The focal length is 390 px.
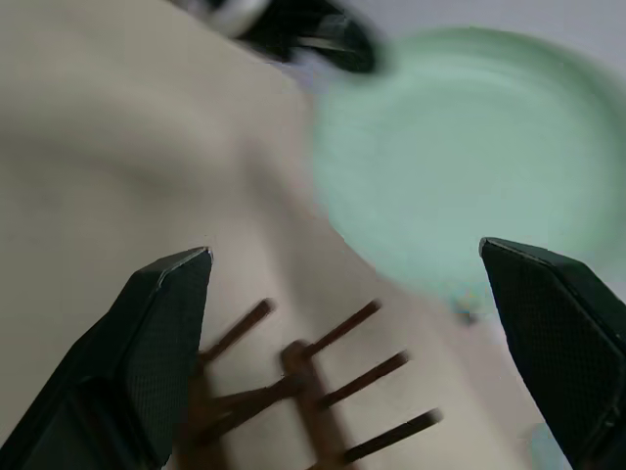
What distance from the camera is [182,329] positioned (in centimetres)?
8.0

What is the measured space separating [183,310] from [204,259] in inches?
0.73

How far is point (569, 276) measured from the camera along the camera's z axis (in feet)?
0.234

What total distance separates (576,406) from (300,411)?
0.770ft

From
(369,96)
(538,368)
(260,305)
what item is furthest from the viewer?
(369,96)

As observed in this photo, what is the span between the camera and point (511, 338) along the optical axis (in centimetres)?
8.9

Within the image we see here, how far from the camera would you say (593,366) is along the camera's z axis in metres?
0.063

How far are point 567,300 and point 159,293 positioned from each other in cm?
7.4

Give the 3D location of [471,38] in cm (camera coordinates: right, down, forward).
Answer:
(10.6, -12.6, 24.6)

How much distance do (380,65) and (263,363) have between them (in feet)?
0.739

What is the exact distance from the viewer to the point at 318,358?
12.44 inches

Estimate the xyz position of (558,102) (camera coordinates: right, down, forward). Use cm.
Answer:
(15.9, -8.3, 24.1)

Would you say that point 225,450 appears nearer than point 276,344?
Yes

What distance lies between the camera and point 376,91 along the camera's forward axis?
0.268m

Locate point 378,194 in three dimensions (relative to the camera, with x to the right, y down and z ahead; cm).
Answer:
(4.9, -2.8, 26.9)

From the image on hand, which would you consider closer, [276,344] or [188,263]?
[188,263]

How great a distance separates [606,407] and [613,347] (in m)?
0.010

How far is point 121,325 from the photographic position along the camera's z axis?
64 millimetres

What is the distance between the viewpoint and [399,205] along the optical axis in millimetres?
265

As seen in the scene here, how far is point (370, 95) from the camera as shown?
0.881 feet

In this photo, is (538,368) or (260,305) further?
(260,305)

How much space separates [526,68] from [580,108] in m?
0.041

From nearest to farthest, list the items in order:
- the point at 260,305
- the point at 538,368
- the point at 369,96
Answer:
the point at 538,368
the point at 260,305
the point at 369,96
